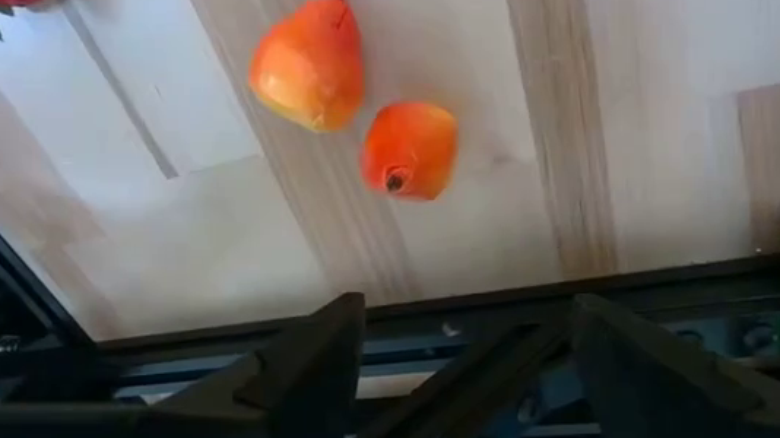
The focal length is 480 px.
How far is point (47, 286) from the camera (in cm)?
22.0
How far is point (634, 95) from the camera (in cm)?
13.5
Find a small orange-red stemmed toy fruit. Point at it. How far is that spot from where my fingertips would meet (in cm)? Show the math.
Where the fingertips would meet: pixel (470, 313), depth ≈ 10.9 cm
Small orange-red stemmed toy fruit: pixel (304, 73), depth ≈ 11.9 cm
Forward = object depth − fingertip depth = 11.9 − 10.9 = 1.0 cm
Right of the fingertips ≈ -4.1 cm
Down from the fingertips ≈ -5.8 cm
Straight-line distance = √(forward² + right² + down²) = √(1.0² + (-4.1)² + (-5.8)²) = 7.2 cm
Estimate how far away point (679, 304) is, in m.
0.154
